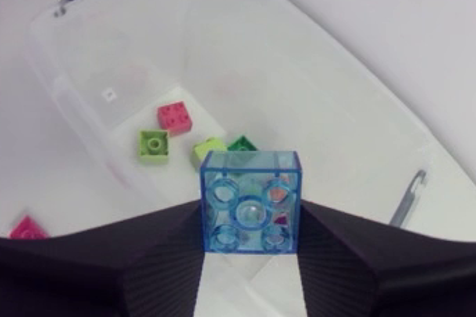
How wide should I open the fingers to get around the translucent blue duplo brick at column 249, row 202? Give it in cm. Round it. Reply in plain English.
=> Width-wise, the translucent blue duplo brick at column 249, row 202 comes in at 3 cm.
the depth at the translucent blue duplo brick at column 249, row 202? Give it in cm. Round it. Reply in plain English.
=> From where the picture was taken, the translucent blue duplo brick at column 249, row 202 is about 9 cm away.
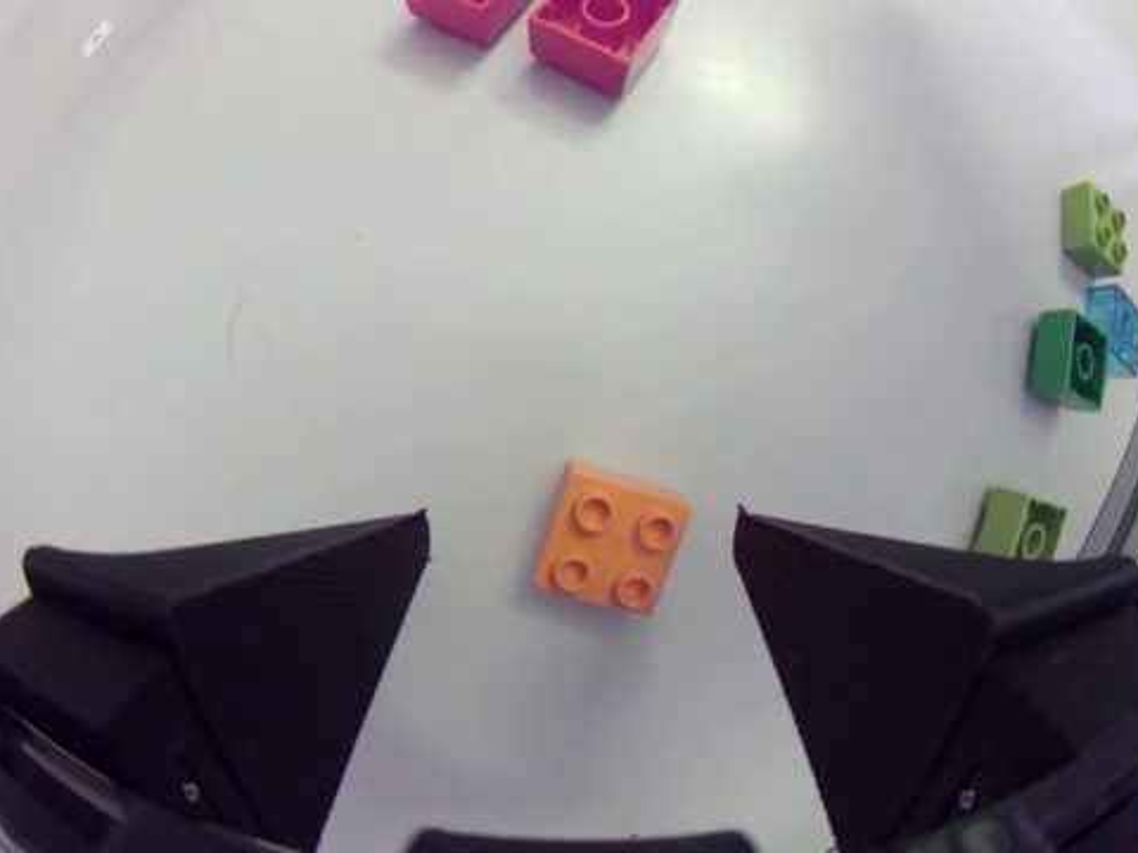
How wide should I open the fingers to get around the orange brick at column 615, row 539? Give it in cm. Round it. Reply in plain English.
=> Width-wise, the orange brick at column 615, row 539 comes in at 3 cm.
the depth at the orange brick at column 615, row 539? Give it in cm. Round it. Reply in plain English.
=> From where the picture was taken, the orange brick at column 615, row 539 is about 13 cm away.
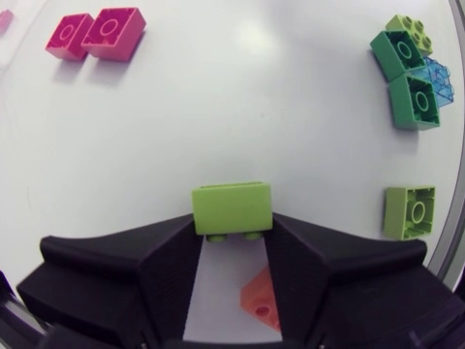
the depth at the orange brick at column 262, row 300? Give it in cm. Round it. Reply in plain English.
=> From where the picture was taken, the orange brick at column 262, row 300 is about 9 cm away.
